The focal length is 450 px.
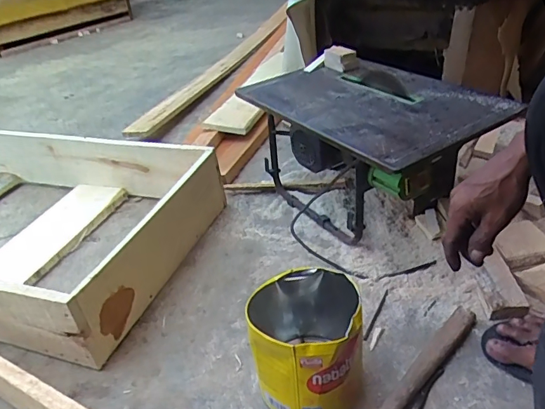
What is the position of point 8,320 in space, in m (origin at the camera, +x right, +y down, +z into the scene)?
(-0.418, 0.183, 0.711)

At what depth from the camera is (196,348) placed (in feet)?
2.397

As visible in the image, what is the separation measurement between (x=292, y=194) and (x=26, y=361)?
1.964 ft

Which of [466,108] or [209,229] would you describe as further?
[209,229]

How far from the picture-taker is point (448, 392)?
24.21 inches

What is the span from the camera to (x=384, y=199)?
38.17 inches

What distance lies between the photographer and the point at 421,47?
1.226 m

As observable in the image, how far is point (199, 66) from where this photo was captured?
1.818m

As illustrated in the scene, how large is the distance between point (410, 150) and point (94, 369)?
0.600 meters

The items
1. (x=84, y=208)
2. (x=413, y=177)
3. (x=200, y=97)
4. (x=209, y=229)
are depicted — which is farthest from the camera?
(x=200, y=97)

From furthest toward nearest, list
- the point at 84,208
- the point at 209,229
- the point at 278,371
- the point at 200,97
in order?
1. the point at 200,97
2. the point at 84,208
3. the point at 209,229
4. the point at 278,371

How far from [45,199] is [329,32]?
85.9 centimetres

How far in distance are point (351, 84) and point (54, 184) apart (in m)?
0.822

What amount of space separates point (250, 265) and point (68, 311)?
0.342 meters

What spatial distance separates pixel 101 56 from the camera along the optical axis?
2.107m

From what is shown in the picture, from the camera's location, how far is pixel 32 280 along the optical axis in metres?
0.896

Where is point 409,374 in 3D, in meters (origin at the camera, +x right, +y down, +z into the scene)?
(0.189, 0.235, 0.620)

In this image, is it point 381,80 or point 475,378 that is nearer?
point 475,378

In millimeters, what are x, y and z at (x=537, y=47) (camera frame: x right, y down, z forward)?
(680, -402, 1153)

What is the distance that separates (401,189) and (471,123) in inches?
6.26

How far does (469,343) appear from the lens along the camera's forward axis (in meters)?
0.673

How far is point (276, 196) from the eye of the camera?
1034mm
